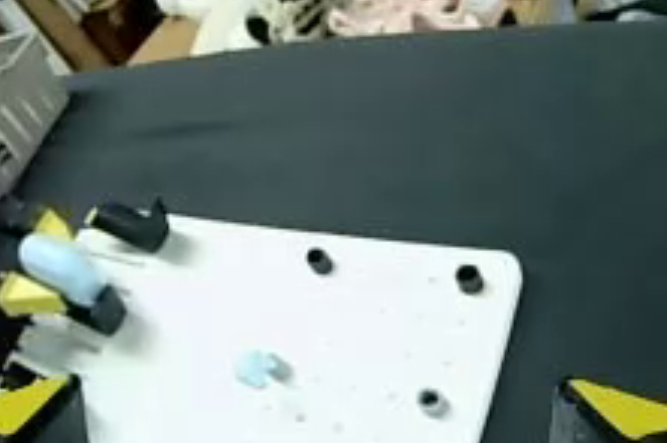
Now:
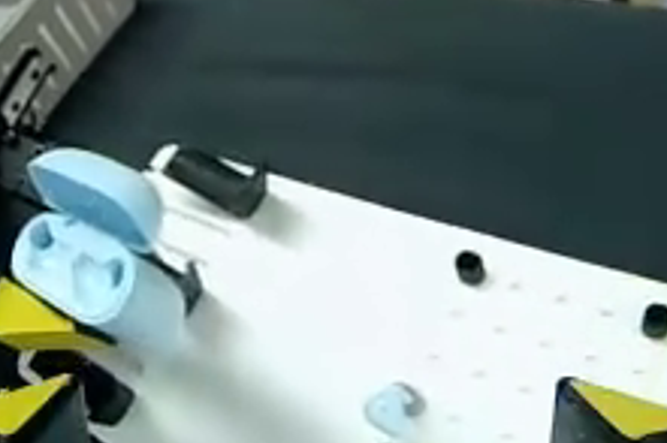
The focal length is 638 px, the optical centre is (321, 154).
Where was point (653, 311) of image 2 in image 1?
[464, 272]
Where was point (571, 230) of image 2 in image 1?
[407, 221]
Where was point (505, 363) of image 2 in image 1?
[352, 331]
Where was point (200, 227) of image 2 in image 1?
[121, 264]
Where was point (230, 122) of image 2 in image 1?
[148, 178]
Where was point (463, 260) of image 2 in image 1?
[312, 256]
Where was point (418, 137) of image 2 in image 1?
[287, 169]
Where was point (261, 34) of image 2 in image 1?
[167, 107]
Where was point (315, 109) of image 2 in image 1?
[209, 161]
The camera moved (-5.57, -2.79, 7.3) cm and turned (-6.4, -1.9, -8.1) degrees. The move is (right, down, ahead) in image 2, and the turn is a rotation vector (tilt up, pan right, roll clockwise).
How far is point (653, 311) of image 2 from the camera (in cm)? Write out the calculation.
Same point in image 1: (464, 272)
Lens distortion: too large to triangulate
Depth by eye ~ 20.9 cm
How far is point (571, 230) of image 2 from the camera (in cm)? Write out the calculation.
Same point in image 1: (407, 221)
Lens distortion: too large to triangulate
Depth by eye ~ 26.2 cm
